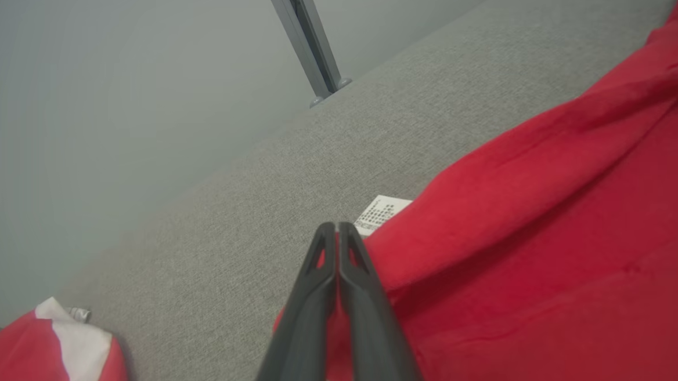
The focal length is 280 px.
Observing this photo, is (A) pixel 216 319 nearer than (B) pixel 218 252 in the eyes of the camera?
Yes

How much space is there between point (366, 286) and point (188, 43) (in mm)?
561

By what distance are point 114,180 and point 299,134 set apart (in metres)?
0.47

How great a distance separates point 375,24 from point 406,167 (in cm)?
51.6

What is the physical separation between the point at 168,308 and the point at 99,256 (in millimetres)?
193

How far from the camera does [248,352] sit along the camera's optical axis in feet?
0.53

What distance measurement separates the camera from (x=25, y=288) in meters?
0.60

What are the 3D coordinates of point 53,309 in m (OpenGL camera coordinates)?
(-0.244, -0.101, -0.227)

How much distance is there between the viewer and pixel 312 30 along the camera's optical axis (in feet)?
1.87

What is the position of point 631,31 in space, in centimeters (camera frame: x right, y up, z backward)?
(23.1, 12.7, -21.8)

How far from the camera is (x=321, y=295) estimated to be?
0.242 ft

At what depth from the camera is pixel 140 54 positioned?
470 millimetres

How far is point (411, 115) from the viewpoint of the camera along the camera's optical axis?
250 mm

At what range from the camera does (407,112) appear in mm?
255

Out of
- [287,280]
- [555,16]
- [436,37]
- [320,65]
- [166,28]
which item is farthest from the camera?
[320,65]

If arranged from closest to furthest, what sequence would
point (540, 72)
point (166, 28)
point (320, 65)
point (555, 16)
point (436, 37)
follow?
1. point (540, 72)
2. point (555, 16)
3. point (436, 37)
4. point (166, 28)
5. point (320, 65)

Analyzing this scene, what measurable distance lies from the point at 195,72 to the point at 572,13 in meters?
0.54

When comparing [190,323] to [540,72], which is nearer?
[190,323]

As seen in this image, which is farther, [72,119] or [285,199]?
[72,119]

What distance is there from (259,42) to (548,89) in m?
0.48

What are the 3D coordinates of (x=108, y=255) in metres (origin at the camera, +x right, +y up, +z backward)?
(-0.265, -0.075, -0.319)

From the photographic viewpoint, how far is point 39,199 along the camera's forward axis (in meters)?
0.52

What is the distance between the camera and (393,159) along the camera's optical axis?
220 millimetres
